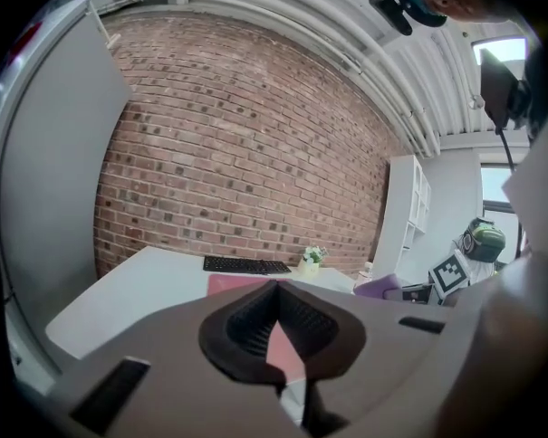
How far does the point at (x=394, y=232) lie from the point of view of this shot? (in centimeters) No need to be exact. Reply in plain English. Along the camera's viewing axis, the point at (x=394, y=232) is 104 centimeters out.
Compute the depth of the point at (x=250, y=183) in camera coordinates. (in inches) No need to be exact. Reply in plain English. The distance from the camera to the point at (x=250, y=183) is 28 inches.
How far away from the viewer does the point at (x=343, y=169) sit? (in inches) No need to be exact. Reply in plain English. The estimated depth of the point at (x=343, y=169) from the camera is 37 inches.
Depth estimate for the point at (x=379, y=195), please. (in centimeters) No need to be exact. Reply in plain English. The range from the camera to the point at (x=379, y=195) is 119 centimeters.
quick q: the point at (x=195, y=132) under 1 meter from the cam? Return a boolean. True
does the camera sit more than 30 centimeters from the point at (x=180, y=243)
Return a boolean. True
